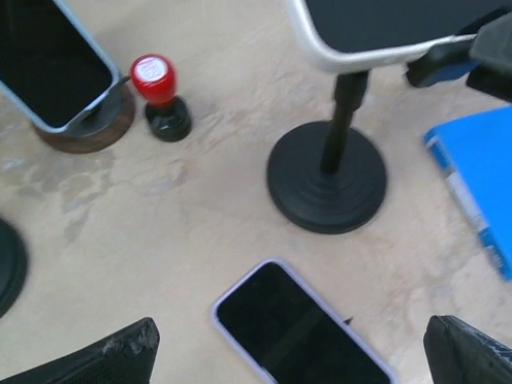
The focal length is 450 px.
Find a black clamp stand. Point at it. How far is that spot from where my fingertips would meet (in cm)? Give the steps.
Where the fingertips would meet: pixel (300, 327), depth ≈ 14.8 cm
Black clamp stand: pixel (327, 170), depth ≈ 39.3 cm
Ahead = object depth - fingertip depth = 39.3 - 14.8 = 24.5 cm
Right of the fingertips ≈ 1.1 cm
Down from the fingertips ≈ -9.7 cm
Distance = √(ahead² + right² + down²) = √(24.5² + 1.1² + (-9.7)²) = 26.4 cm
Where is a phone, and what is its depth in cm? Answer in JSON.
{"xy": [327, 376], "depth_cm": 34.8}
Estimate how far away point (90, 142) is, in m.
0.397
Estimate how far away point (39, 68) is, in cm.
32.4
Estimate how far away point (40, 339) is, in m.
0.345
